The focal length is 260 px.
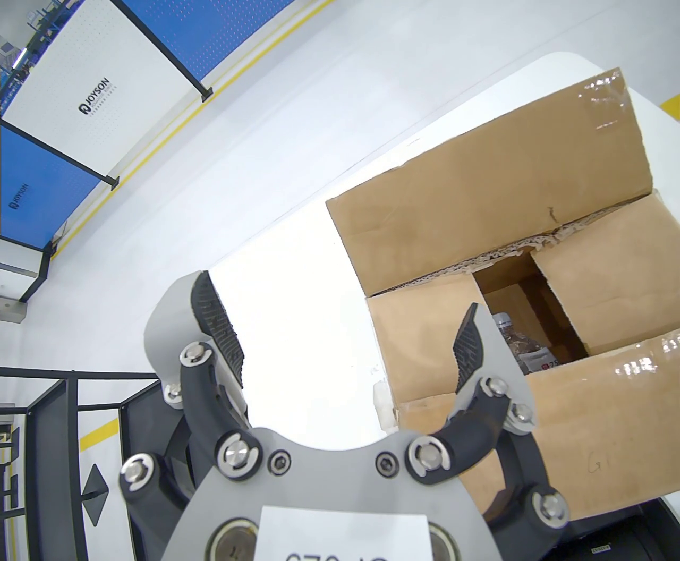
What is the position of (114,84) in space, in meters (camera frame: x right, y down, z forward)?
(-1.802, -1.678, 1.944)

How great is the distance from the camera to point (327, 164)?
1.48 metres

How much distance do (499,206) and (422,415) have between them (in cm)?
22.5

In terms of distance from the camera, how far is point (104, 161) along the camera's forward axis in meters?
2.39

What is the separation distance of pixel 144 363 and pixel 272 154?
1.61m

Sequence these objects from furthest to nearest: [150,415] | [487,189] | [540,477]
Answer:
[150,415] > [487,189] > [540,477]

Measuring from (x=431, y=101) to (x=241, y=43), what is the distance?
1.87m

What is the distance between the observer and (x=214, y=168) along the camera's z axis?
1931 mm

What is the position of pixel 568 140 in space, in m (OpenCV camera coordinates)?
(0.240, -0.146, 0.237)

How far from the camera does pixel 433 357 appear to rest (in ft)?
0.85

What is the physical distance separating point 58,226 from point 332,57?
341.9 cm

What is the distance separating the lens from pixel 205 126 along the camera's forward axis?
2.15 meters

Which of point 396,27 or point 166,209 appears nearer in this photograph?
point 396,27

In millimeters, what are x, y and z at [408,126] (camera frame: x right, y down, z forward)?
(413, -842, 1318)

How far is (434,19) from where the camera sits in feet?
4.68

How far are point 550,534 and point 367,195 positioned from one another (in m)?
0.28

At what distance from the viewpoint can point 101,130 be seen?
2168mm

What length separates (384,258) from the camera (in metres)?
0.29

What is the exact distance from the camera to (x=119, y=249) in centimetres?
219.9

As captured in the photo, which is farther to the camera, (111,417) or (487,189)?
(111,417)

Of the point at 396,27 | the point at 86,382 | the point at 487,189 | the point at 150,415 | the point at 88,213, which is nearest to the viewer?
the point at 487,189

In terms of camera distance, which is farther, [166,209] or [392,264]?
[166,209]

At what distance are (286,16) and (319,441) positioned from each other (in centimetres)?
302.6
